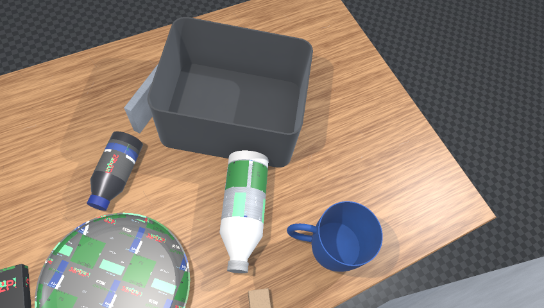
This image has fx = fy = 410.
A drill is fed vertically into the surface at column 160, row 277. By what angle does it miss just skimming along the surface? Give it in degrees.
90

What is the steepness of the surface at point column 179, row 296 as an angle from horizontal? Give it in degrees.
29

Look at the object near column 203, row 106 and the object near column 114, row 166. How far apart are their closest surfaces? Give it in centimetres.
2.9

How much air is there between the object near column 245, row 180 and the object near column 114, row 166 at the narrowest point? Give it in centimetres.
14.2

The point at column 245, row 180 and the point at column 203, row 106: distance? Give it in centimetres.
19.1

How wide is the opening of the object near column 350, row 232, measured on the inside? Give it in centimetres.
8.8

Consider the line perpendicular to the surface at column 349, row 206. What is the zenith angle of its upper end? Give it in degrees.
89

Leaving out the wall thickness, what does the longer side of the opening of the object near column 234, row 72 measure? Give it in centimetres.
22.5

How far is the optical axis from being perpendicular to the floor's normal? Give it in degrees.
65

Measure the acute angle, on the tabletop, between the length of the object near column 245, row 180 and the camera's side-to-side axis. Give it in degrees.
86

